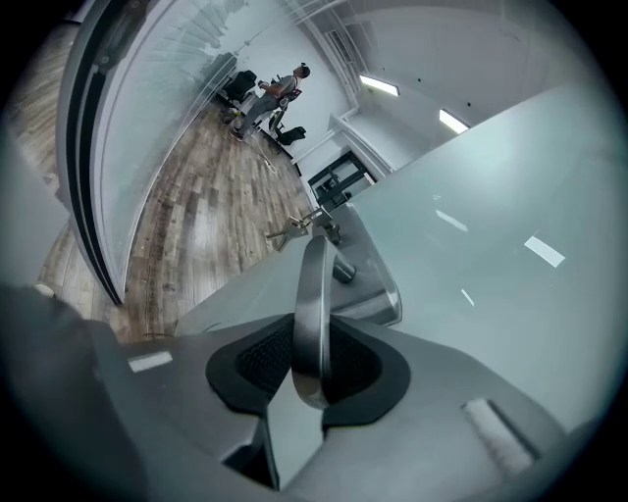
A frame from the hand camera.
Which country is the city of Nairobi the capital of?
Kenya
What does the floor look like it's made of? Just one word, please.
Wood
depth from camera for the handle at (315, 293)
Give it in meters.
0.10 meters.
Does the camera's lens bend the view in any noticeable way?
Yes, it looks like a fisheye view, with strongly curved lines and dark corners.
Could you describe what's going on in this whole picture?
A wide, tilted view from a gripper shows it up close to a pale, glossy surface with a metal fitting. Beyond it is a bright room with plank-patterned flooring and white walls. A person wearing a dark cap is in the background near some dark equipment.
